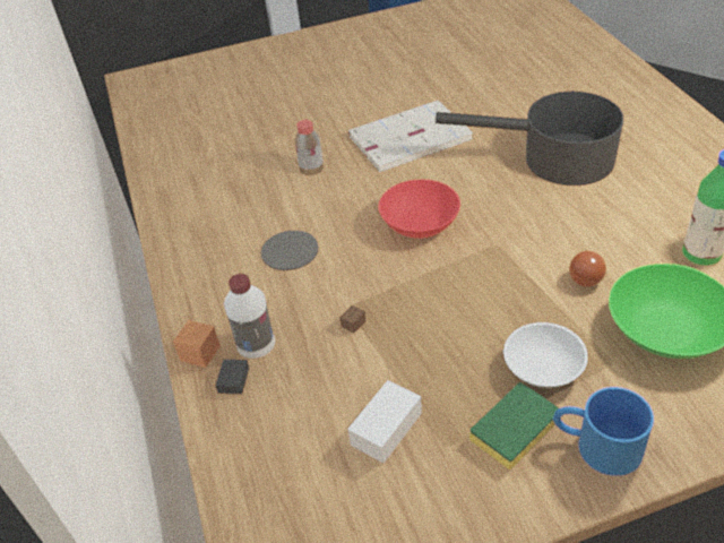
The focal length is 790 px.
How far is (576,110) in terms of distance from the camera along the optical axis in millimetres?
1500

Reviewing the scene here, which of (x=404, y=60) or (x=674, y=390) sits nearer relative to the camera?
(x=674, y=390)

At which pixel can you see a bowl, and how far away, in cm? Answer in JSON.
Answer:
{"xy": [674, 310], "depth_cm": 118.6}

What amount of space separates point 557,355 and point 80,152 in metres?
0.904

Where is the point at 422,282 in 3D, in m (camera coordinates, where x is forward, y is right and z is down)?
(1.281, 0.098, 0.017)

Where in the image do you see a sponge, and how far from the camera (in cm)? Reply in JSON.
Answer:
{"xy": [514, 425], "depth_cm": 104.0}

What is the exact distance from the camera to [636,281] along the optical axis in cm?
119.5

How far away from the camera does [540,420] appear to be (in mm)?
1043

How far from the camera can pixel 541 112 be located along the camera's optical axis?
1.489 metres

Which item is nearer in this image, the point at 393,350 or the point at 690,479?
the point at 690,479

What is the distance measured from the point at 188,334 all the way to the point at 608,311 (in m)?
0.633

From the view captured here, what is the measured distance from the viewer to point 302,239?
4.515 ft

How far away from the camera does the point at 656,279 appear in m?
1.199

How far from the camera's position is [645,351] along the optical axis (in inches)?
44.93

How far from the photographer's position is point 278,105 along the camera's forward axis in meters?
1.702

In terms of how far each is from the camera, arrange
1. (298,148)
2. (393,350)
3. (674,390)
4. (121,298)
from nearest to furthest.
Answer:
(674,390)
(393,350)
(121,298)
(298,148)

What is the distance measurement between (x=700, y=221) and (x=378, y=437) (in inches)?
23.79

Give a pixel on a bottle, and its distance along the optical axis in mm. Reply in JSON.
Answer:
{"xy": [249, 318], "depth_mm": 1137}

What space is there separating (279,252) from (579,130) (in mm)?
633

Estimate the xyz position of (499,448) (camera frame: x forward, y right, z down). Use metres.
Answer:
(1.017, 0.177, 0.228)
